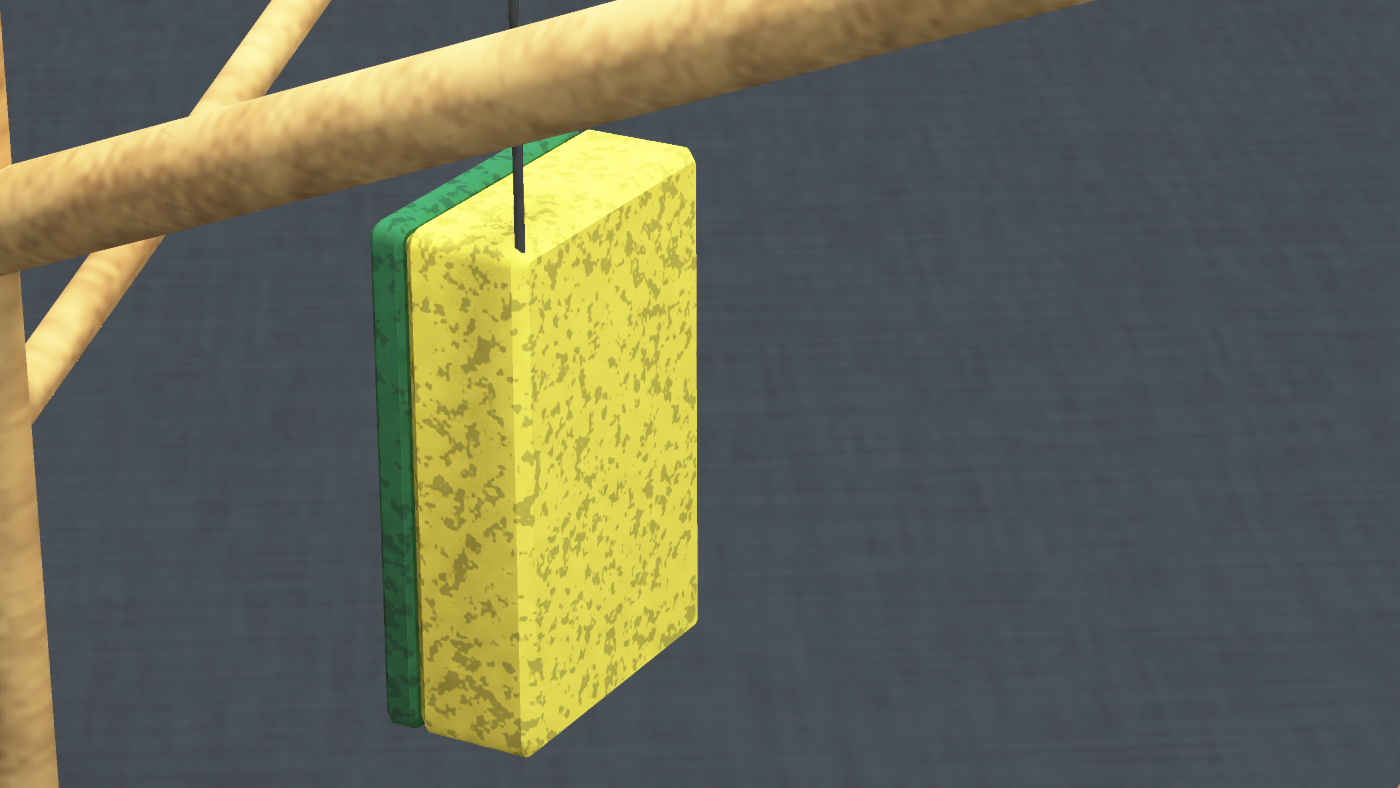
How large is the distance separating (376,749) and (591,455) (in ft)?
0.565

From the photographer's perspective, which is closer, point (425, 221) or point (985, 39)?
point (425, 221)

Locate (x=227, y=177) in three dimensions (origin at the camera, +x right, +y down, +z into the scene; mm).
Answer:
(-55, -25, 492)

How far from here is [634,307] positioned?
2.229ft

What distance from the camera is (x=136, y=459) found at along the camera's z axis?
0.960 m

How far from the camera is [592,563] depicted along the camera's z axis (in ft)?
2.241

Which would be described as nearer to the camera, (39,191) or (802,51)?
(802,51)

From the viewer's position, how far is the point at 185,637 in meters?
0.876

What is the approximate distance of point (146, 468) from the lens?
3.133 feet

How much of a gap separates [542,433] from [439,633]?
0.041 m

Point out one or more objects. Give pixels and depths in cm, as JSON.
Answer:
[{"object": "sponge", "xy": [536, 435], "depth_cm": 65.8}]

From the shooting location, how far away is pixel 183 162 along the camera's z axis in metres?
0.495

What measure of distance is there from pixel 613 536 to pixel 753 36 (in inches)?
9.68

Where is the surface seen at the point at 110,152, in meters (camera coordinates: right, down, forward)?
(-0.070, -0.029, 0.503)

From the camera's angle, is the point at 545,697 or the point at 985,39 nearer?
the point at 545,697

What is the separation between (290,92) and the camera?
1.605 feet

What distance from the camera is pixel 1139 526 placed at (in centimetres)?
92.3

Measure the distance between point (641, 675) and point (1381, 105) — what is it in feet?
1.311
